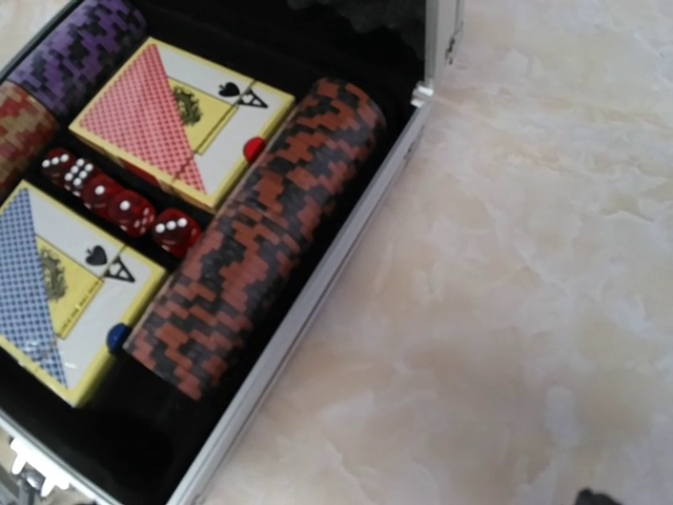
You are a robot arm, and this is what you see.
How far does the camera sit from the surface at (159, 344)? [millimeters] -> 178 millimeters
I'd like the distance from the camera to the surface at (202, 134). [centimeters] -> 23.2 centimeters
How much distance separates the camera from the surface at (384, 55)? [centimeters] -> 22.3 centimeters
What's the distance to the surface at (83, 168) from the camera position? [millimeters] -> 234 millimeters
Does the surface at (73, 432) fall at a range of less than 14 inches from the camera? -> yes
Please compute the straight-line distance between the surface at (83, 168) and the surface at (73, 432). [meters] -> 0.119 meters
